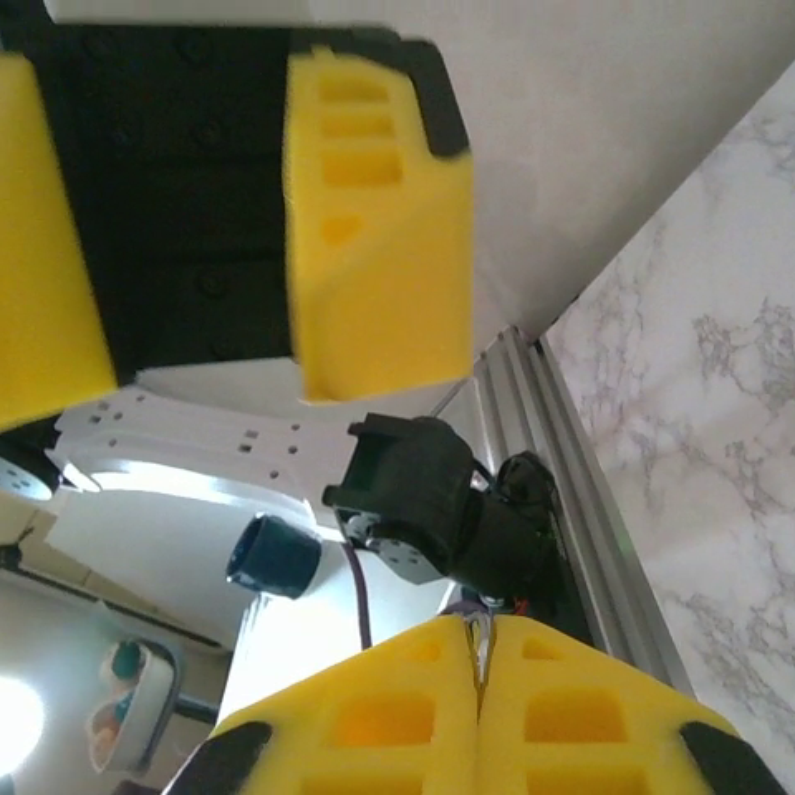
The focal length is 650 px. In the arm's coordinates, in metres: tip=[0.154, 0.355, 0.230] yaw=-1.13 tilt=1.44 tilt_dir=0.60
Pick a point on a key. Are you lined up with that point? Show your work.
Key: at (477, 636)
Spot straight below the gripper: (477, 654)
Gap right in the image ≈ 0.008 m
Gap up in the image ≈ -0.004 m
Image right, in the arm's axes = (cos(yaw), sin(yaw)) = (cos(-1.13), sin(-1.13)) = (0.427, -0.904)
Image up, in the arm's axes = (-sin(yaw), cos(yaw)) = (0.904, 0.427)
Move = gap right × image right + gap up × image up = 0.008 × (0.427, -0.904) + (-0.004) × (0.904, 0.427) = (0.000, -0.009) m
New position = tip + move = (0.154, 0.355) + (0.000, -0.009) = (0.154, 0.346) m
Distance to move = √(0.000² + (-0.009)²) = 0.009 m
Lined up (within 0.02 m)? 0.009 < 0.02, so yes
